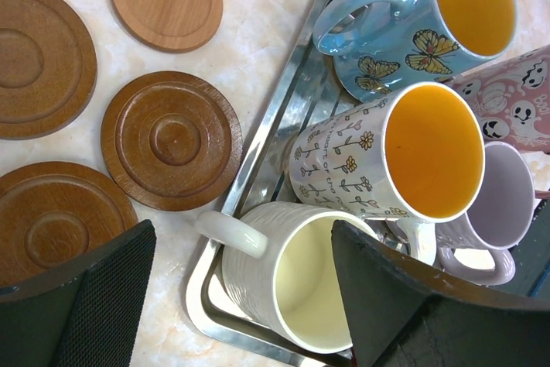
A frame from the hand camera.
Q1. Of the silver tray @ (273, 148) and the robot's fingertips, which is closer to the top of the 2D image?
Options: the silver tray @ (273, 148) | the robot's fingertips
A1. the silver tray @ (273, 148)

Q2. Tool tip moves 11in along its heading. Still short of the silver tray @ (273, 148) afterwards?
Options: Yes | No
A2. No

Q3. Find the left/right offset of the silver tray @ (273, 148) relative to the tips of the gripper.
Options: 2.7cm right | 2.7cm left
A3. 2.7cm right

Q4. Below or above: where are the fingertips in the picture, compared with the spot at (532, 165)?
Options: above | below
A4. below

